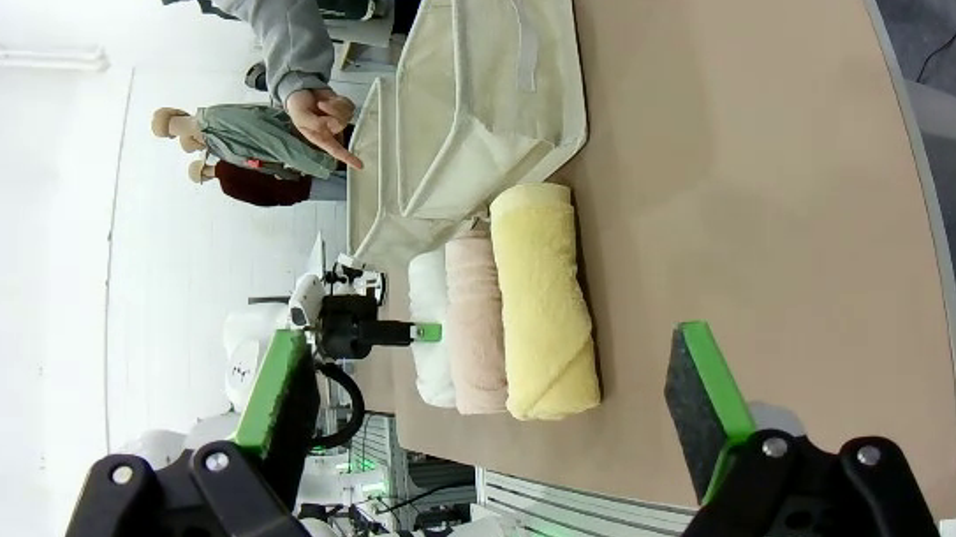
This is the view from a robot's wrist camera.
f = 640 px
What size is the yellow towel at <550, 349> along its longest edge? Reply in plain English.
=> Roughly 0.209 m at its longest.
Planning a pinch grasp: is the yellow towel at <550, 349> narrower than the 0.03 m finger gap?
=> No.
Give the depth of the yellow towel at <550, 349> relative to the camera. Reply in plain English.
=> Depth: 0.532 m.
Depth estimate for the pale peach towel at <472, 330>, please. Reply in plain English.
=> 0.695 m or so.
